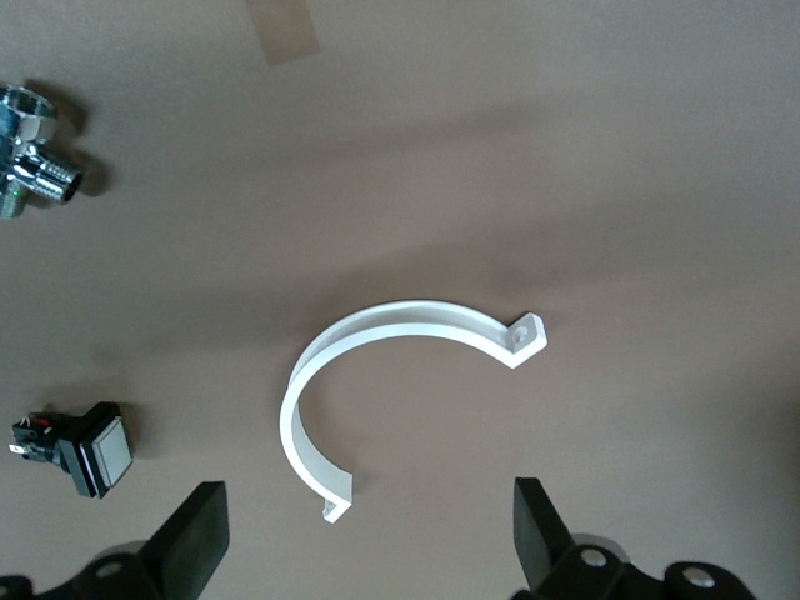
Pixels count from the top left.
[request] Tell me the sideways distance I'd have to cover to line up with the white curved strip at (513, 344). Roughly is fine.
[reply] right by 7 cm
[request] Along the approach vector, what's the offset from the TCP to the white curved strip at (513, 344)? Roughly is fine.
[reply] 10 cm
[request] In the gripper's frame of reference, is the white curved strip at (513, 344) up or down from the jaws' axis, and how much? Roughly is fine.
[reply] up by 3 cm
